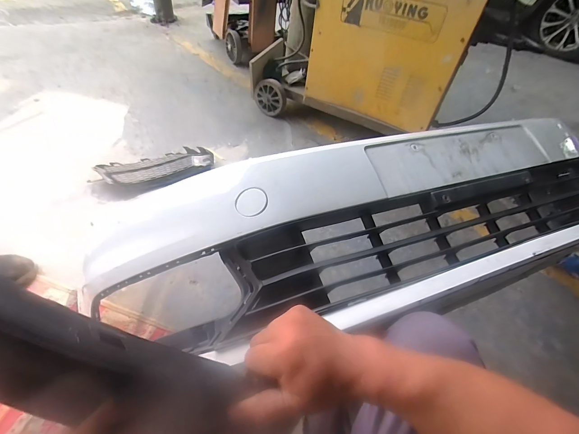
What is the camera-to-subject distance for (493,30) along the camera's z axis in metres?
1.053

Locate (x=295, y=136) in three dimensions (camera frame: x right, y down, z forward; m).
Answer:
(0.028, -0.408, 1.480)

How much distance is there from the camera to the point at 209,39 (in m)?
2.241

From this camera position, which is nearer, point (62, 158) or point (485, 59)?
point (485, 59)

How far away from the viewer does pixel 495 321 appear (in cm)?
100.9

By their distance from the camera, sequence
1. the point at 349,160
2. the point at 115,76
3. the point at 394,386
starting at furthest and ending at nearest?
the point at 115,76, the point at 349,160, the point at 394,386

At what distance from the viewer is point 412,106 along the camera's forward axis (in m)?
1.208

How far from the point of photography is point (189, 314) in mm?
830

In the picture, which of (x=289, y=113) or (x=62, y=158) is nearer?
(x=62, y=158)

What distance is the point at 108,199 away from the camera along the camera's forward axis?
3.562 ft

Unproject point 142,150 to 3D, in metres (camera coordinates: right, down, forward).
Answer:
(-0.642, -0.291, 1.285)

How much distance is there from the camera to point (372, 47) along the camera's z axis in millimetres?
1199

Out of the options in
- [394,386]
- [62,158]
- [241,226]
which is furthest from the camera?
[62,158]

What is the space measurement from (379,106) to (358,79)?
15.1cm

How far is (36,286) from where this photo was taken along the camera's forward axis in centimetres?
82.4

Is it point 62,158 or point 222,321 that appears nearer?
point 222,321

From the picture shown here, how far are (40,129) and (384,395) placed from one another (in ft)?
5.595

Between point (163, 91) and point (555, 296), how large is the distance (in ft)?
6.530

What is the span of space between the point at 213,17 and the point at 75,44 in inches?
36.42

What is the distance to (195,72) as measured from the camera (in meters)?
1.846

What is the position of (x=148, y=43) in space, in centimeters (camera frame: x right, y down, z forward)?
(-97.7, -119.8, 203.0)

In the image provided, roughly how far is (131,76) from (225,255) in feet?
5.674

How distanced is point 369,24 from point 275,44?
0.509m
